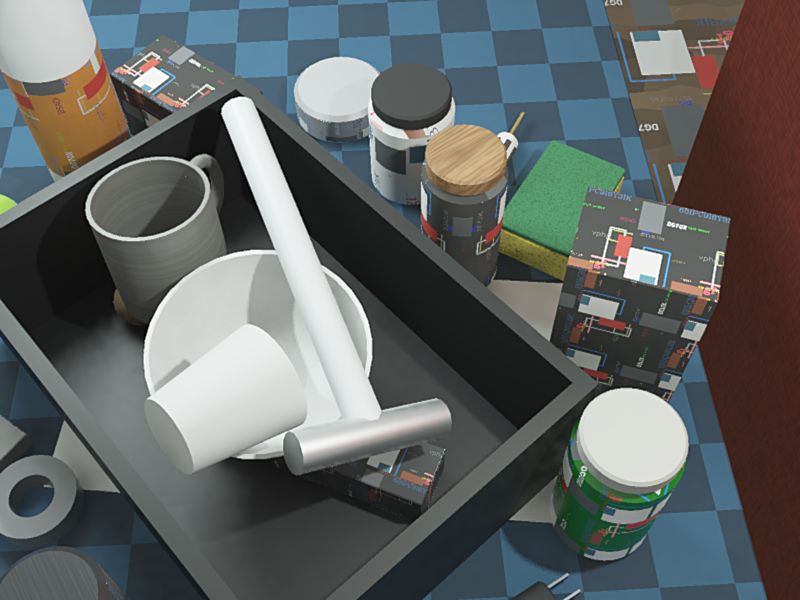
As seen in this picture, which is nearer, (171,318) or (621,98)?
(171,318)

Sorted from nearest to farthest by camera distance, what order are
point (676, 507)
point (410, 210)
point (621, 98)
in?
point (676, 507), point (410, 210), point (621, 98)

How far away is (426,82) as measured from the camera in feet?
2.477

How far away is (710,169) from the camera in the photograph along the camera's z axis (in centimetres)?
120.6

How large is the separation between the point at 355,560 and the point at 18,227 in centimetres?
33.9

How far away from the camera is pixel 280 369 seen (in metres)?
0.562

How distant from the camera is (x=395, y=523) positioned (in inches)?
25.83

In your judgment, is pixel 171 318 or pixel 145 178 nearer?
pixel 171 318

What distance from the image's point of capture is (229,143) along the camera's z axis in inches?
30.34

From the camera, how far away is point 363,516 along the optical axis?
0.659 meters

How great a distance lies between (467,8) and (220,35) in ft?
0.845

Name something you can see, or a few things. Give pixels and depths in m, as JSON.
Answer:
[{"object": "hammer", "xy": [324, 326], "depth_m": 0.608}, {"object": "cup", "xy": [227, 401], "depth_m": 0.547}]

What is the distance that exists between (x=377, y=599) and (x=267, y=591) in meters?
0.118

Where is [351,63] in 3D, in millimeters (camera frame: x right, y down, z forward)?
(-46, -223, 875)

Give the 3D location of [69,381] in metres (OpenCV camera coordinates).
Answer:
(-0.257, 0.063, 0.723)

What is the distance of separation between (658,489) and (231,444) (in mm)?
254

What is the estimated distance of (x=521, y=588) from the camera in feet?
2.080

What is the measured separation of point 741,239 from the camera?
111.6cm
